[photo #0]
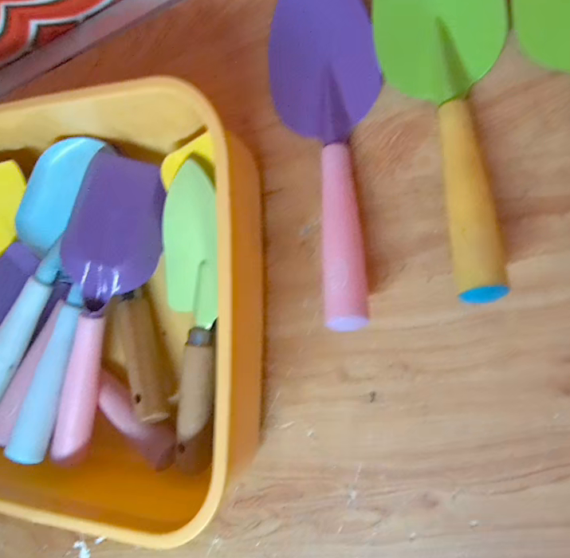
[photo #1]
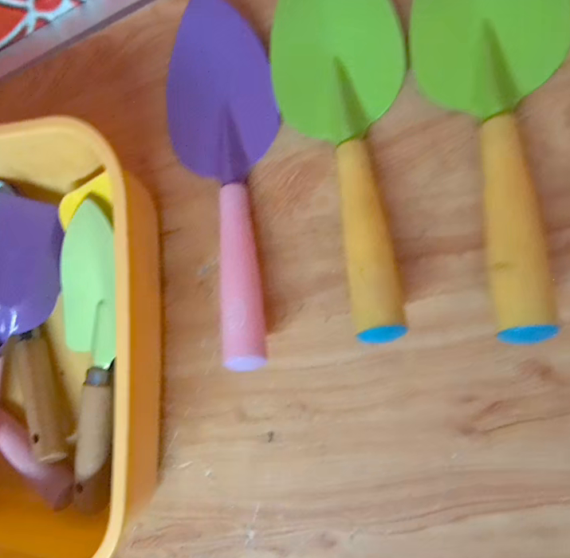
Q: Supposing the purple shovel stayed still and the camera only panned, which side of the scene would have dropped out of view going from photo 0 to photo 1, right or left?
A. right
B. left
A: B. left
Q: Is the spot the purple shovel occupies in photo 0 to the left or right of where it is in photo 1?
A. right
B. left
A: A. right
